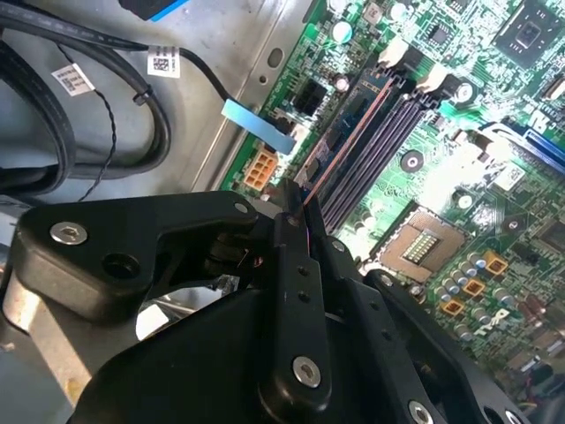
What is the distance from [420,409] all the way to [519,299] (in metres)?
0.206

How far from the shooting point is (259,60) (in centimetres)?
16.8

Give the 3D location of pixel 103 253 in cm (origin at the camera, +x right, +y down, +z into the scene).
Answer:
(-3.5, 0.8, 6.9)

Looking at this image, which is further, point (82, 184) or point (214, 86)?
point (82, 184)

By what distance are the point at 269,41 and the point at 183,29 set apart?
41mm

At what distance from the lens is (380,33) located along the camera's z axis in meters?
0.152

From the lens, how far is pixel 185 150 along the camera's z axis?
0.190 metres

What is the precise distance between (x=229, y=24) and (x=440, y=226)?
153 mm

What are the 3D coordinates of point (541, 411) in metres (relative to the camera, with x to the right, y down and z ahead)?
(0.147, 0.113, 0.196)

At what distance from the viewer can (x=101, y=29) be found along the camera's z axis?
0.160 m

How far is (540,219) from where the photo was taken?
197 millimetres

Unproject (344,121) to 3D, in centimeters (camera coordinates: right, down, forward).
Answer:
(3.0, -4.2, 16.4)

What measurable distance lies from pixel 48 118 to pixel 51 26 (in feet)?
0.119

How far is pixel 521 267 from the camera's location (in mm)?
212

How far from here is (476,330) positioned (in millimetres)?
236

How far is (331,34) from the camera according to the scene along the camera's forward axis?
0.149 meters

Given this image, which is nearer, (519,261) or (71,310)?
(71,310)

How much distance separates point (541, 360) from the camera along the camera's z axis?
23.9cm

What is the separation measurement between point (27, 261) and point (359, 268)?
17.1 cm

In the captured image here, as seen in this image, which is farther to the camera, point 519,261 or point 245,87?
point 519,261

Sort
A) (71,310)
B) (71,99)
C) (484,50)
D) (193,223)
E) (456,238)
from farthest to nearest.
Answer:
(456,238), (71,99), (484,50), (193,223), (71,310)

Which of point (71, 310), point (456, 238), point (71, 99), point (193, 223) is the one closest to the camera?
point (71, 310)

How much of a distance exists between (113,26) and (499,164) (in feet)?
0.664
